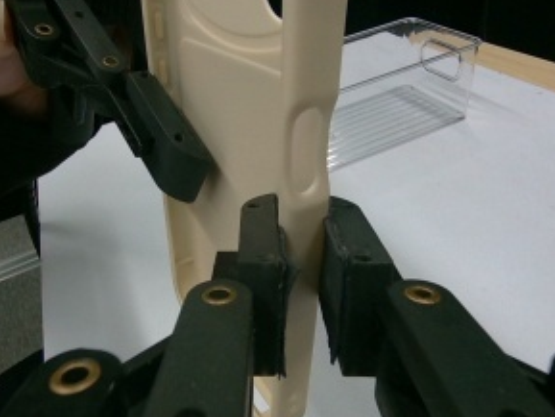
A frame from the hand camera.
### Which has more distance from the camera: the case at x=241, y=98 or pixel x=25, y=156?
pixel x=25, y=156

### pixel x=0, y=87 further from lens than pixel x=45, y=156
nope

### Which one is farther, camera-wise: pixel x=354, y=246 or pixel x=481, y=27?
pixel x=481, y=27

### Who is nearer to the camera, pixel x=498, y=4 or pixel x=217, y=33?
pixel x=217, y=33

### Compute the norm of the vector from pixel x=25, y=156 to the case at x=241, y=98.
200 mm

